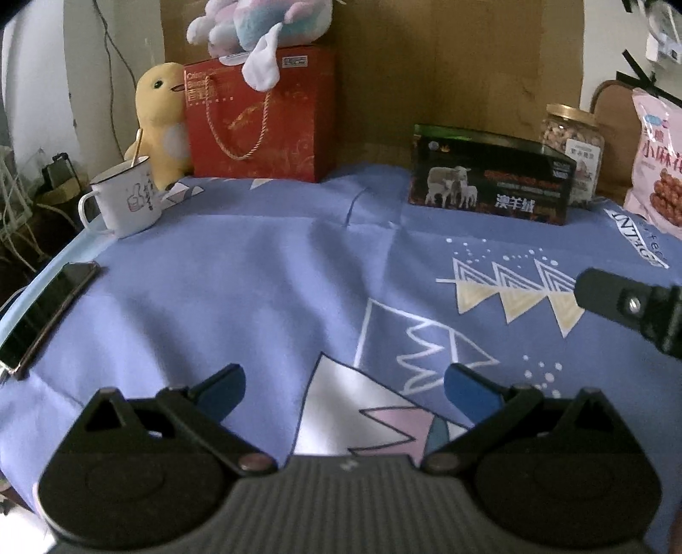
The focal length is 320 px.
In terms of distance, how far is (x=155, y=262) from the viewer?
27.2 centimetres

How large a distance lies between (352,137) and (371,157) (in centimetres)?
4.7

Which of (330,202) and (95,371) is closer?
(95,371)

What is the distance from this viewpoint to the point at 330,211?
1.076 ft

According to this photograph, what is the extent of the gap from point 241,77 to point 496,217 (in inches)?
14.59

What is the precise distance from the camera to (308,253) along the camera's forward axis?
263 mm

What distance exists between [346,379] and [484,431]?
0.110 m

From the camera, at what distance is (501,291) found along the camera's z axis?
0.225m

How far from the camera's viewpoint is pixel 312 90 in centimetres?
33.8

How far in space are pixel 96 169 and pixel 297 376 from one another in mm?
655

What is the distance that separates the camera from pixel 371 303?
8.56 inches

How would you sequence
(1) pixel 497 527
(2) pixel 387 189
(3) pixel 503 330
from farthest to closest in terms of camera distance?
(2) pixel 387 189 > (3) pixel 503 330 > (1) pixel 497 527

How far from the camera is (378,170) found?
44.1cm

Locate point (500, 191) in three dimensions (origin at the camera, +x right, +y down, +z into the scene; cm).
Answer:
(17.1, -11.4, 31.7)

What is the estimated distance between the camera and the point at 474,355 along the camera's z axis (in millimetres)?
178

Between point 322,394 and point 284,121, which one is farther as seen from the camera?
point 284,121

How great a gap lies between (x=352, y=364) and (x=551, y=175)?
308 mm

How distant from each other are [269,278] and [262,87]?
0.827 feet

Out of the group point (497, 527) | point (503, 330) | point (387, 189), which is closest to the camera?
point (497, 527)

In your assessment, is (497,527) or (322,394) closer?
(497,527)

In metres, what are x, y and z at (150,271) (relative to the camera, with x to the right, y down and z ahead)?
(-0.191, -0.020, 0.261)

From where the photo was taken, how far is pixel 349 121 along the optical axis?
464mm

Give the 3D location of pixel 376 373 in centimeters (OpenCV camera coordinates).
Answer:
(1.5, 4.6, 17.3)
